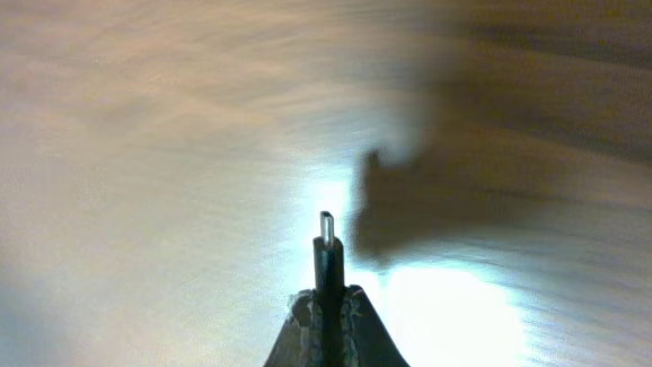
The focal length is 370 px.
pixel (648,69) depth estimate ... 2.8 in
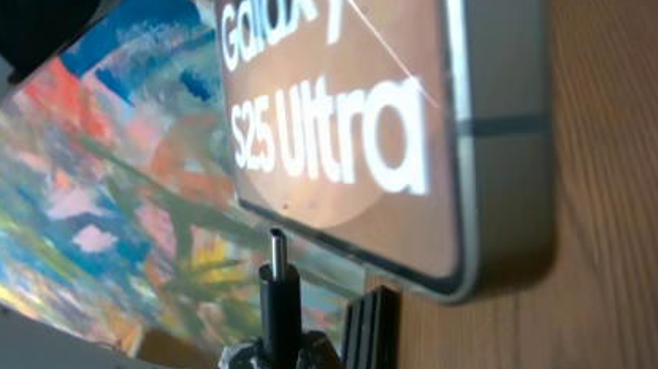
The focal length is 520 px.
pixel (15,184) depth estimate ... 45.0 in
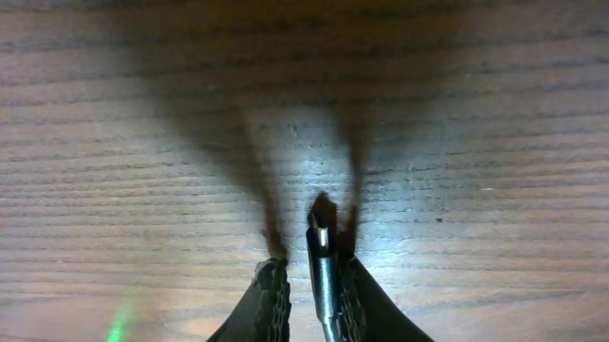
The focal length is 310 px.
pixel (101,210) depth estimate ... 3.3 in
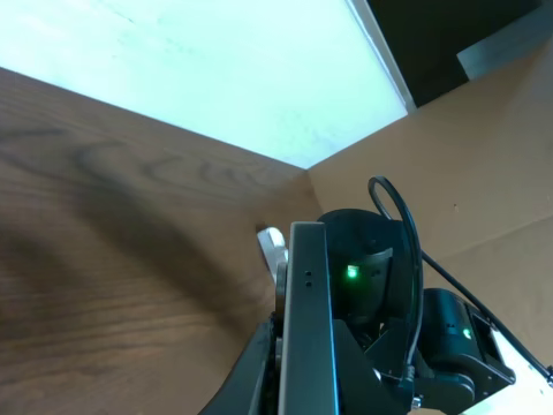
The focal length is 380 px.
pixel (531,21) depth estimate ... 35.6 in
